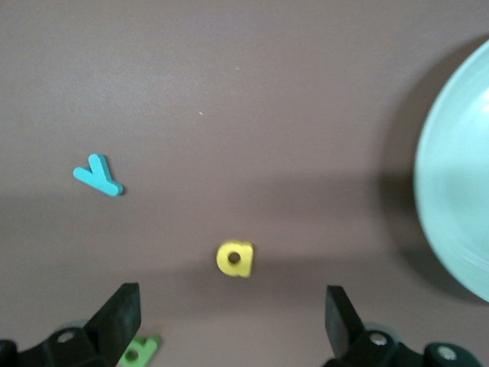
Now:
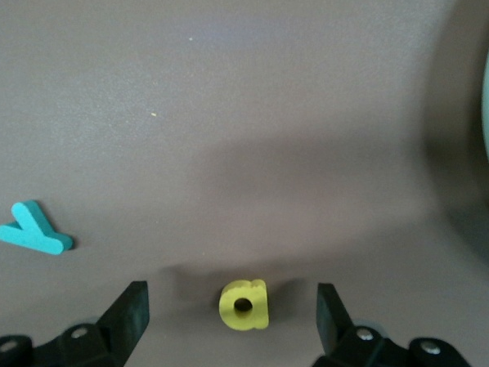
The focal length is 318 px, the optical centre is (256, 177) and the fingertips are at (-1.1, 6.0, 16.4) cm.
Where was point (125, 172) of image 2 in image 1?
[172, 149]
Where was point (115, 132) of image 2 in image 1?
[171, 119]
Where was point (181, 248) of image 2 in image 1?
[198, 209]
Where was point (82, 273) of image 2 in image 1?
[125, 213]
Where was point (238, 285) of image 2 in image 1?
[233, 242]
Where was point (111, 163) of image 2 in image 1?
[163, 140]
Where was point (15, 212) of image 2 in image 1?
[90, 160]
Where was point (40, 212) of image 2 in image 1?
[105, 163]
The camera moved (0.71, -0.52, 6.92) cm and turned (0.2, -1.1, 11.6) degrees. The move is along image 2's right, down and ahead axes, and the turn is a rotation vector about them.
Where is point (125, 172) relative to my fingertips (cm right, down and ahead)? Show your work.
In image 1: (172, 149)
Lens distortion: small
Without the rotation = (172, 149) rotated by (-0.2, 1.1, -11.6) degrees = (175, 167)
Disparity in x = 175 - 125 = 50 px
Pixels from centre = 175 - 256 = -81 px
Depth = (focal length * move right - pixels from centre * move ahead) / disparity = (318 * 0.71 - (-81) * 6.92) / 50 = (225.78 - (-560.52)) / 50 = 786.3 / 50 = 15.7 cm
Right of the camera = (x - centre x) * depth / focal length = (125 - 256) * 15.7 / 318 = -6.5 cm
Down from the camera = (y - centre y) * depth / focal length = (172 - 177) * 15.7 / 318 = -0.2 cm
From the fingertips = (right, down, depth) - fingertips = (-6.5, -0.2, 15.7) - (-1.1, 6.0, 16.4) = (-5.4, -6.2, -0.7) cm
Would the fingertips close on that exact spot? no
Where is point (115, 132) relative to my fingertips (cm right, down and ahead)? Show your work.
In image 1: (171, 119)
Lens distortion: small
Without the rotation = (171, 119) rotated by (-0.2, 1.1, -11.6) degrees = (168, 138)
Disparity in x = 168 - 115 = 53 px
Pixels from centre = 168 - 256 = -88 px
Depth = (focal length * move right - pixels from centre * move ahead) / disparity = (318 * 0.71 - (-88) * 6.92) / 53 = (225.78 - (-608.96)) / 53 = 834.74 / 53 = 15.7 cm
Right of the camera = (x - centre x) * depth / focal length = (115 - 256) * 15.7 / 318 = -7.0 cm
Down from the camera = (y - centre y) * depth / focal length = (132 - 177) * 15.7 / 318 = -2.2 cm
From the fingertips = (right, down, depth) - fingertips = (-7.0, -2.2, 15.7) - (-1.1, 6.0, 16.4) = (-5.9, -8.2, -0.7) cm
Would the fingertips close on that exact spot? no
